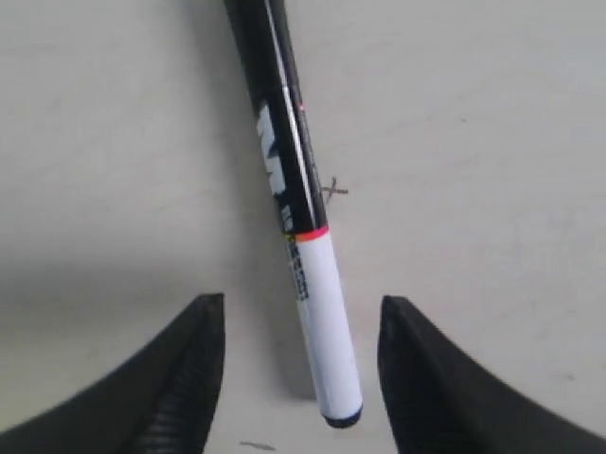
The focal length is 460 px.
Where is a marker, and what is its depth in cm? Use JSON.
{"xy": [259, 26], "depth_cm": 12.6}
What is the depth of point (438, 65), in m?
0.134
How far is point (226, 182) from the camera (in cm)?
14.9
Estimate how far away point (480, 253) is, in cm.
14.9
